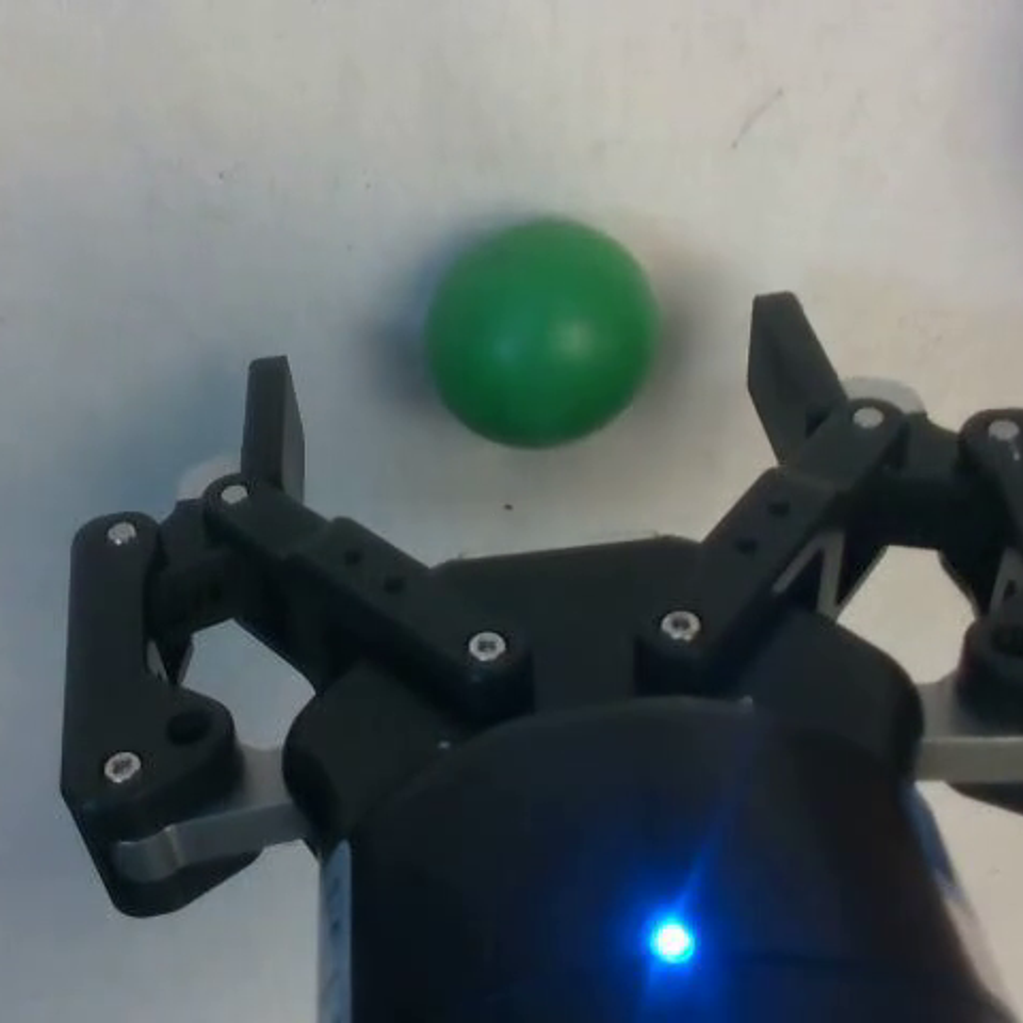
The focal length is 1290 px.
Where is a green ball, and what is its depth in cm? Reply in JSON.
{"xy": [542, 329], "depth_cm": 23.1}
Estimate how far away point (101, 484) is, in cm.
30.3
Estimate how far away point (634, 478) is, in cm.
29.9
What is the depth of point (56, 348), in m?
0.28
